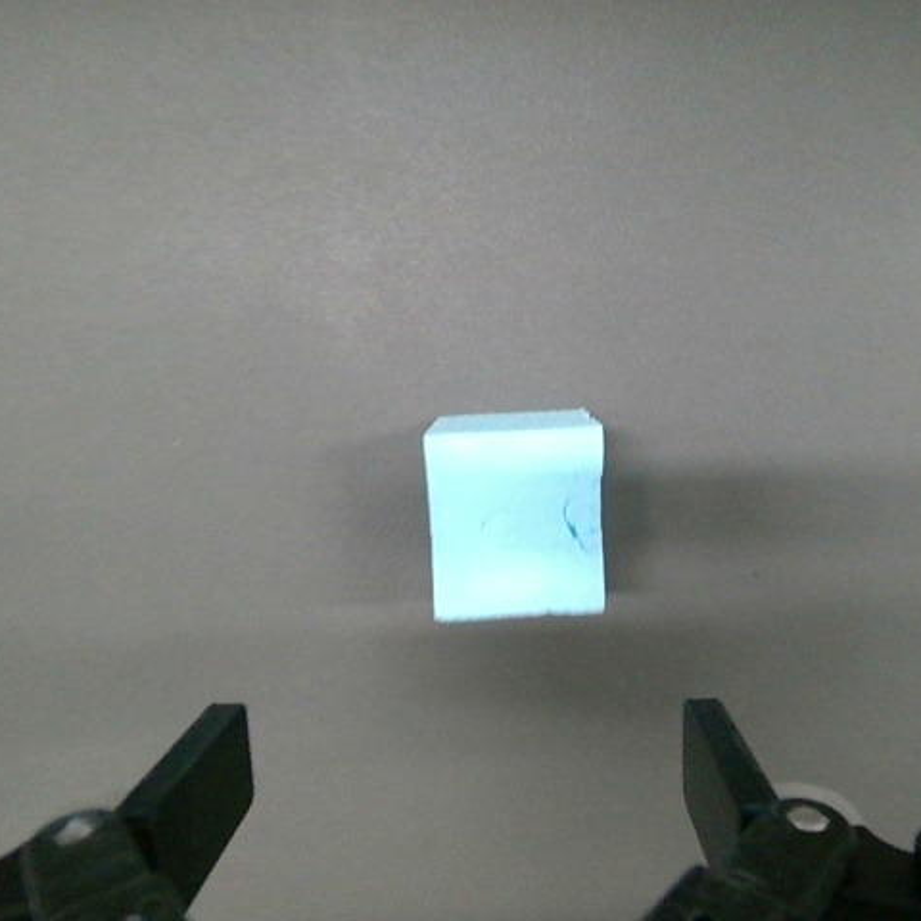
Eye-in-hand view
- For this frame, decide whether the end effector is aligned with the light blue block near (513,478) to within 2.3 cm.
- Nope.
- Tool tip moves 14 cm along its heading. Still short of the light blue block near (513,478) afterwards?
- Nope.
